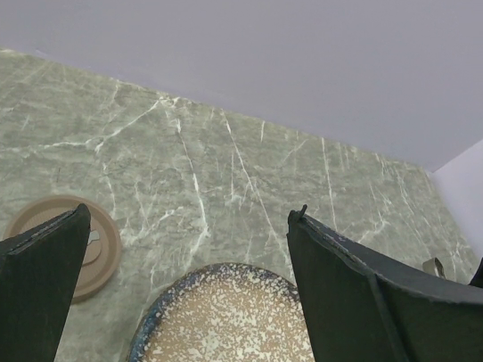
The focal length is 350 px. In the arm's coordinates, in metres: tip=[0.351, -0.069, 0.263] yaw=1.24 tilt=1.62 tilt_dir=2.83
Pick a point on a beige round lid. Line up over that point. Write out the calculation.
Beige round lid: pixel (102, 257)
Spot straight below the gripper: (81, 360)
Offset right in the image ≈ -0.005 m, after correcting for the viewing angle (in raw pixels, the point is right of the landing spot)
Offset up in the image ≈ 0.097 m
Image right, in the arm's axes = (cos(yaw), sin(yaw)) = (cos(1.24), sin(1.24)) = (0.325, 0.946)
Image up, in the arm's axes = (-sin(yaw), cos(yaw)) = (-0.946, 0.325)
Move = offset right * image right + offset up * image up = -0.005 * (0.325, 0.946) + 0.097 * (-0.946, 0.325) = (-0.093, 0.027) m
New position = tip + move = (0.351, -0.069) + (-0.093, 0.027) = (0.258, -0.042) m
Length of the move = sqrt((-0.093)^2 + 0.027^2) = 0.097 m
Lined up before the move (within 0.02 m)? 0.097 >= 0.02, so no
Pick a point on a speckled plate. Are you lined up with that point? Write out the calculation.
Speckled plate: pixel (159, 315)
Spot straight below the gripper: (81, 360)
Offset right in the image ≈ 0.065 m
Offset up in the image ≈ 0.047 m
Image right, in the arm's axes = (cos(yaw), sin(yaw)) = (cos(1.24), sin(1.24)) = (0.325, 0.946)
Image up, in the arm's axes = (-sin(yaw), cos(yaw)) = (-0.946, 0.325)
Move = offset right * image right + offset up * image up = 0.065 * (0.325, 0.946) + 0.047 * (-0.946, 0.325) = (-0.023, 0.077) m
New position = tip + move = (0.351, -0.069) + (-0.023, 0.077) = (0.328, 0.008) m
Length of the move = sqrt((-0.023)^2 + 0.077^2) = 0.080 m
Lined up (within 0.02 m)? 0.080 >= 0.02, so no
